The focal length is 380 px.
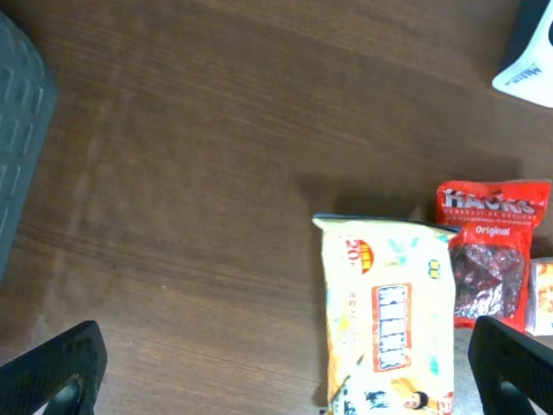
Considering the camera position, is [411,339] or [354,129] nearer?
[411,339]

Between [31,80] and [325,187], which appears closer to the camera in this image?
[31,80]

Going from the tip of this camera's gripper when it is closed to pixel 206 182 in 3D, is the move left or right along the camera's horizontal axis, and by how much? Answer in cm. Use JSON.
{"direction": "left", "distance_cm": 7.1}

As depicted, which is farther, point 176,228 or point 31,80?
point 176,228

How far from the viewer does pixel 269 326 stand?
378mm

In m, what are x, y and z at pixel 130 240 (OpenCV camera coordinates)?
(-0.141, 0.032, 0.368)

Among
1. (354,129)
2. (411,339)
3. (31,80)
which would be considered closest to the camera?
(31,80)

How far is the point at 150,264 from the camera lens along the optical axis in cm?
37.0

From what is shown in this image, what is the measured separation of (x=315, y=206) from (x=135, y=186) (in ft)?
0.581

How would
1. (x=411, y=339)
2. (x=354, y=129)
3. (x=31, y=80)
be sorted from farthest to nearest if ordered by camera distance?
(x=354, y=129), (x=411, y=339), (x=31, y=80)

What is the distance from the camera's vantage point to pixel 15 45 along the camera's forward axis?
27.0 centimetres

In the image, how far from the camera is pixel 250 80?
370 millimetres

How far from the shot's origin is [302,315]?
380 millimetres

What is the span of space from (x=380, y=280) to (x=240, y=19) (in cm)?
28.6

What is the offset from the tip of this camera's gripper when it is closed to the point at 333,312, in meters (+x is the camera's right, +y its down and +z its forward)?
(0.050, 0.063, 0.247)

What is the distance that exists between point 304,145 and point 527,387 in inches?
12.56

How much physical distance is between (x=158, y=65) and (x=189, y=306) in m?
0.237

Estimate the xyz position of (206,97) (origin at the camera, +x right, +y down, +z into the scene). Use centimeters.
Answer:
(-6.8, -10.8, 36.9)

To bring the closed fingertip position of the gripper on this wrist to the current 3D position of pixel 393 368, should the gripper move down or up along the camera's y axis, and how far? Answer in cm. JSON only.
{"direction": "down", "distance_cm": 11.9}

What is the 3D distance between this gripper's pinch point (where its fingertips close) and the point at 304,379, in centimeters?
32.1

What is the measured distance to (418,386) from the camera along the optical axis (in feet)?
1.165

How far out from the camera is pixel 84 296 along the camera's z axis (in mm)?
367

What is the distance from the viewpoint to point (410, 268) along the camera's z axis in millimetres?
340

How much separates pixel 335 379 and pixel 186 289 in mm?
168

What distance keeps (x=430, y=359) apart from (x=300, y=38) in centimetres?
34.0

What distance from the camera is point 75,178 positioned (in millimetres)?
364

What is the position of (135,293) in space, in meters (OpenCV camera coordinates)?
(-0.138, 0.084, 0.370)
